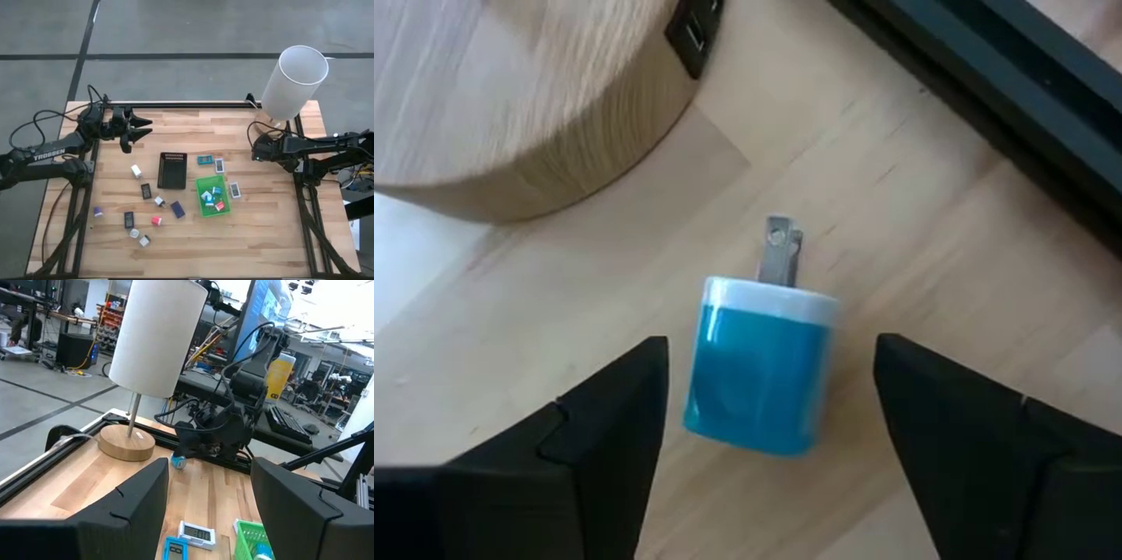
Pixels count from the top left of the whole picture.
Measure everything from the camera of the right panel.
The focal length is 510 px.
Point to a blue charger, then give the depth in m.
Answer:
[759, 365], 0.108 m

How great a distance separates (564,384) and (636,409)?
7.7 centimetres

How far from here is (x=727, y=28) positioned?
0.150 m

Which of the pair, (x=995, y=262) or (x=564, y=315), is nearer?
(x=995, y=262)

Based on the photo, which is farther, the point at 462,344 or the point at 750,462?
the point at 462,344

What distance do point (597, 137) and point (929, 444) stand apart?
0.104 meters

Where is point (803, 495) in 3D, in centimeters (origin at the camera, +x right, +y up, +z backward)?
(1.4, -5.6, -13.2)

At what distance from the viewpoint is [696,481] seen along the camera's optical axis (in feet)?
0.450

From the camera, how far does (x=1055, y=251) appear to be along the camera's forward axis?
0.414 feet

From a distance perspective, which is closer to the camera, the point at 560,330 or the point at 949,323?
the point at 949,323

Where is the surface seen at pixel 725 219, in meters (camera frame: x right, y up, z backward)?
(-0.006, 0.017, -0.143)

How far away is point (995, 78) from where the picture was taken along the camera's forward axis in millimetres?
118

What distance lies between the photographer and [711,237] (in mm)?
144

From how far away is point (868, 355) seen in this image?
0.434 ft

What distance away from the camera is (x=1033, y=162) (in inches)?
4.94

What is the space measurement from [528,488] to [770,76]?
128 mm

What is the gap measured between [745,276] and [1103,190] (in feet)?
0.282

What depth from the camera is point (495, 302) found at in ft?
0.507
